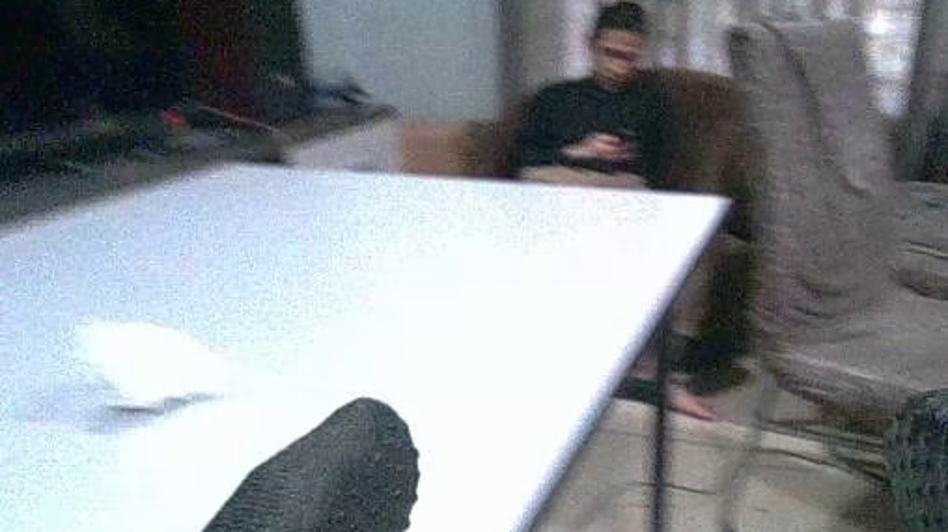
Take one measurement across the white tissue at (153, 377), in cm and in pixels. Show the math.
Real size: about 5.1 cm
Endpoints: (153, 325), (153, 409)
Size in the image = 409 - 325 = 84 px
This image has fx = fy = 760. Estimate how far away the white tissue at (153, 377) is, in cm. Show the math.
Depth = focal length * real size / size in the image = 760 * 5.1 / 84 = 46.1 cm
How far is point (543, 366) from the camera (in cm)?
49.7
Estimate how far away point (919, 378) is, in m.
1.015
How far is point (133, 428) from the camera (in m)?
0.438
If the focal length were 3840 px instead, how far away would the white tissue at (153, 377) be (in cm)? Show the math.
Depth = focal length * real size / size in the image = 3840 * 5.1 / 84 = 233.1 cm
